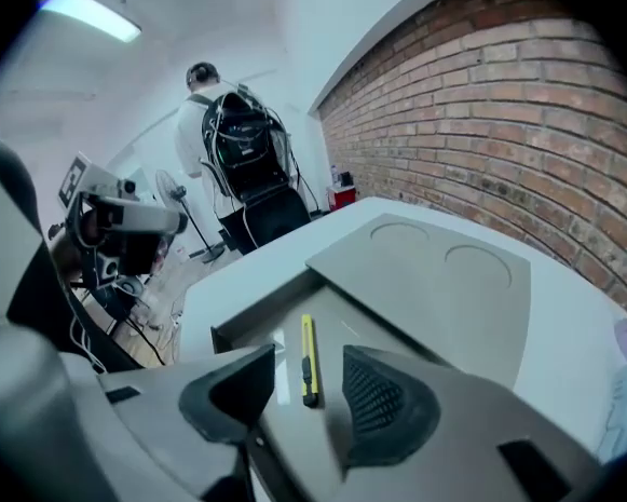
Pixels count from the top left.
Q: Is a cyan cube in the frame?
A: no
Q: Would you say the knife sits under 7.7 in away from the camera?
A: yes
Q: I want to know how far the spot at pixel (422, 356) is from the camera. (in inches)
A: Close to 4.5 in.
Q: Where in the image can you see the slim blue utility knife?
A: This photo doesn't show any slim blue utility knife.
Q: From the camera, how far is the spot at pixel (325, 313), in inches?
A: The spot at pixel (325, 313) sits about 7.3 in away.
